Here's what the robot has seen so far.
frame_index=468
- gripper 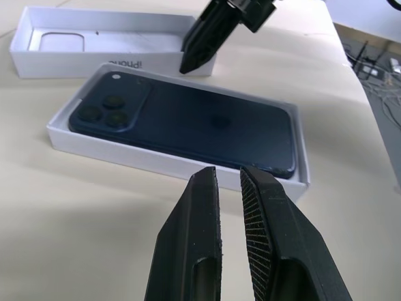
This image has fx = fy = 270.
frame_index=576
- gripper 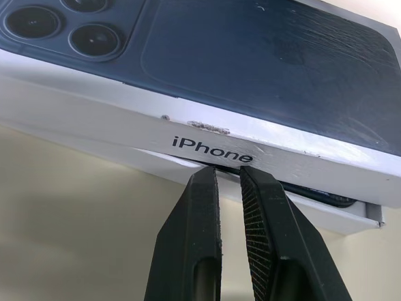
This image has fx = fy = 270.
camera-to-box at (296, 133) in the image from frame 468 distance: 0.21m.
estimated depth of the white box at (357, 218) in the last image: 0.11m.
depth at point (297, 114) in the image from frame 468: 0.23m.
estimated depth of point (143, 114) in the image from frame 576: 0.08m.
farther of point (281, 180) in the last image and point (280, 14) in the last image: Point (280, 14) in the last image.
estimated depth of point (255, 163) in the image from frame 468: 0.18m.
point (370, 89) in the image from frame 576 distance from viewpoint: 0.12m.
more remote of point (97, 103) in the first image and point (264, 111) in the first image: Point (264, 111) in the first image.
